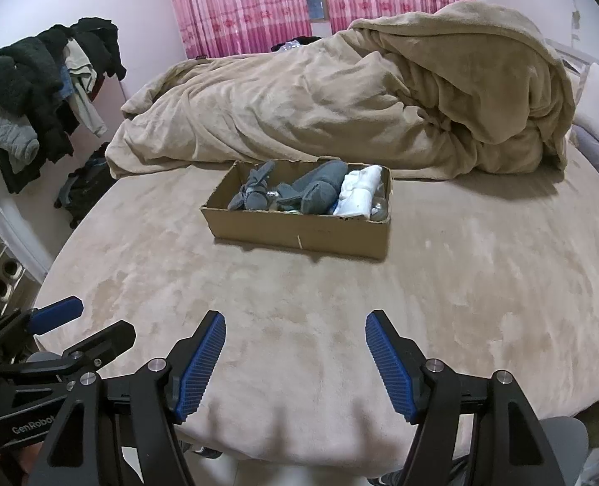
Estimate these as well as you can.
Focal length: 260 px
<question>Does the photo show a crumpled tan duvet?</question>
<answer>yes</answer>
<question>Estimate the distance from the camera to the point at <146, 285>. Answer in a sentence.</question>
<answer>From the lens, the point at <146, 285> is about 34 centimeters away.</answer>
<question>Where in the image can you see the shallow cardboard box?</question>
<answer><299, 231></answer>
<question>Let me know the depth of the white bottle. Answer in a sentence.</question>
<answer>I'd need a view that shows the white bottle, and this one doesn't.</answer>
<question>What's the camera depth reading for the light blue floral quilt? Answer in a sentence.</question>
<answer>I don't see the light blue floral quilt anywhere in the frame.</answer>
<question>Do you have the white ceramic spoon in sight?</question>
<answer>no</answer>
